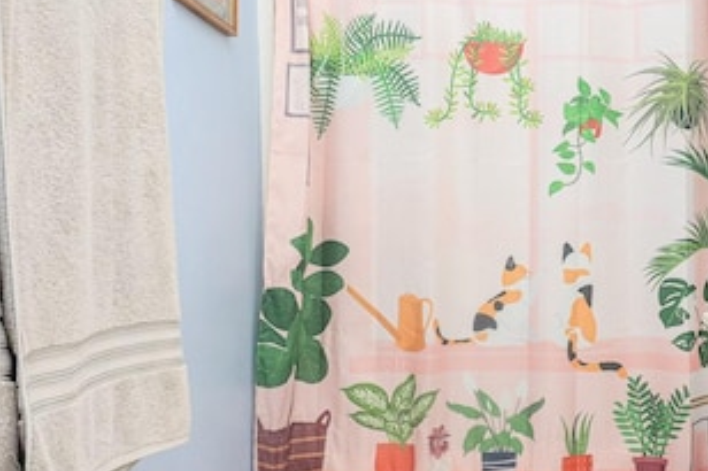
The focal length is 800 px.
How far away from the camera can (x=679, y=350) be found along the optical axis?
6.20 ft

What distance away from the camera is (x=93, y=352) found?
3.20 ft

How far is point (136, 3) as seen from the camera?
111 cm

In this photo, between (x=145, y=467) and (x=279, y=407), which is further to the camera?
(x=279, y=407)

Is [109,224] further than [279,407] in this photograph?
No

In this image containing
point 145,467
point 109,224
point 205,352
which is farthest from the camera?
point 205,352

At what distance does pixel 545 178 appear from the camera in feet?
6.35

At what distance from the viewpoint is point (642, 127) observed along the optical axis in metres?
1.89

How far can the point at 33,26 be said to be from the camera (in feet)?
2.87

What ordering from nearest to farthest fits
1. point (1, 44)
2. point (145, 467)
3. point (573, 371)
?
point (1, 44)
point (145, 467)
point (573, 371)

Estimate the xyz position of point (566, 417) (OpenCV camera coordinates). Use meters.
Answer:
(0.53, 0.46, 1.95)

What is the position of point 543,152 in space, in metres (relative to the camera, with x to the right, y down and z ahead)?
(0.47, -0.21, 1.93)

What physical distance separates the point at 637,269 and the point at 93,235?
1354 millimetres

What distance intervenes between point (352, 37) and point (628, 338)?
39.8 inches

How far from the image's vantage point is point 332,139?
2017 millimetres

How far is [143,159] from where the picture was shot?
3.69ft

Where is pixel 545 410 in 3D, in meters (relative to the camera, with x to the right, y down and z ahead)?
(0.48, 0.44, 1.97)

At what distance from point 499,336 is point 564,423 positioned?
0.28 meters

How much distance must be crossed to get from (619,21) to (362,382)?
1.10 m

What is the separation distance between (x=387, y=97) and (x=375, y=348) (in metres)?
0.62

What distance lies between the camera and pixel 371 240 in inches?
79.2

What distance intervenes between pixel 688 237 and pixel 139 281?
4.42 feet
